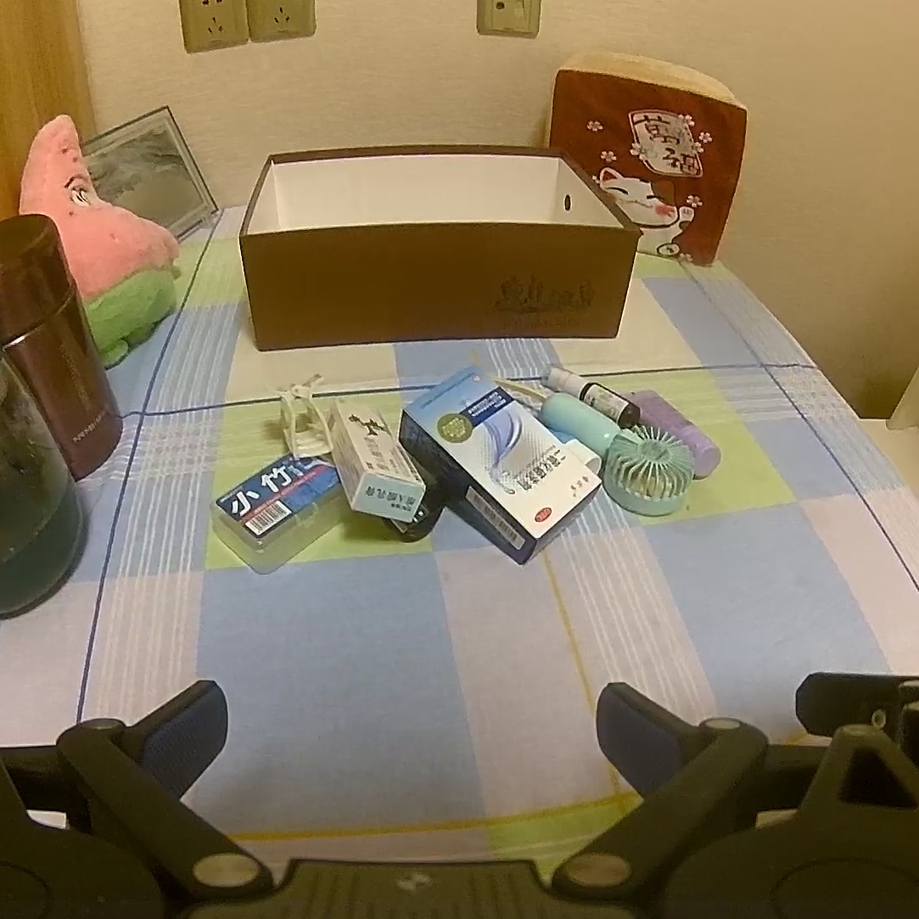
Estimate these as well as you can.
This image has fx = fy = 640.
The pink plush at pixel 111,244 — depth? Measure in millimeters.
Roughly 464 millimeters.
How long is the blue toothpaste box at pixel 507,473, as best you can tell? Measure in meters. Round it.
That's around 0.12 meters.
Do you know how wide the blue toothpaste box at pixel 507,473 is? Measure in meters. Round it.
That'd be about 0.08 meters.
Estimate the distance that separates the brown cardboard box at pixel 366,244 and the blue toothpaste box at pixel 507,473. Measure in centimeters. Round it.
24 centimeters
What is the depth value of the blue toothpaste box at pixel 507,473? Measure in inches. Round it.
The depth is 15 inches.
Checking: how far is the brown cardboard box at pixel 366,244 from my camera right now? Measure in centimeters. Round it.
47 centimeters, roughly.
